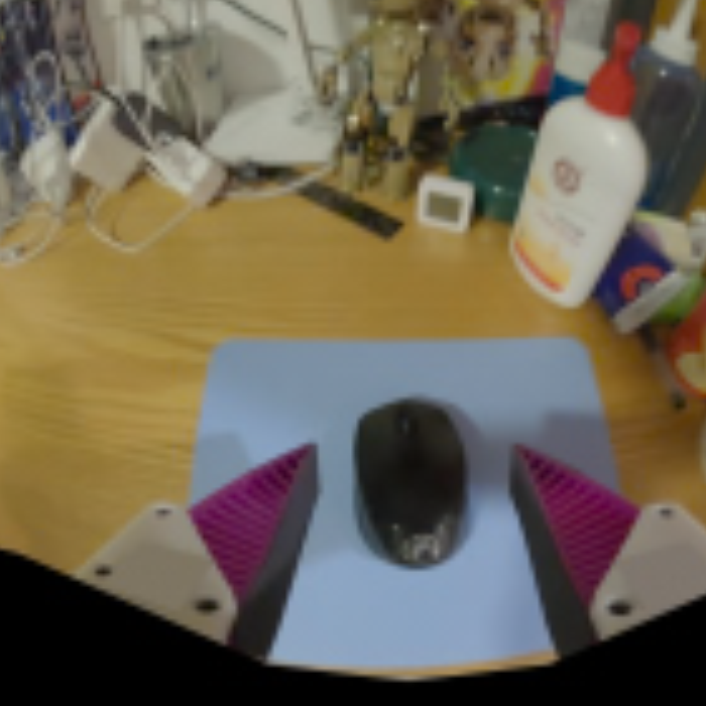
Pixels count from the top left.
I want to know how far the surface at (698, 305) is from the camera. Answer in m.

around 0.234m

Estimate depth: the surface at (678, 436). Answer in m.

around 0.242m

The surface at (678, 436) is how far from the surface at (158, 83)? Answer in m.

around 0.561m

For this image, determine the depth of the surface at (158, 83). Answer in m.

around 0.363m

For this image, determine the depth of the surface at (451, 562). Answer in m.

around 0.224m

What's the range from the camera to the surface at (461, 340)? Answer in m.

around 0.298m

Who's closer to the camera, the surface at (607, 410) or the surface at (421, 269)?

the surface at (607, 410)

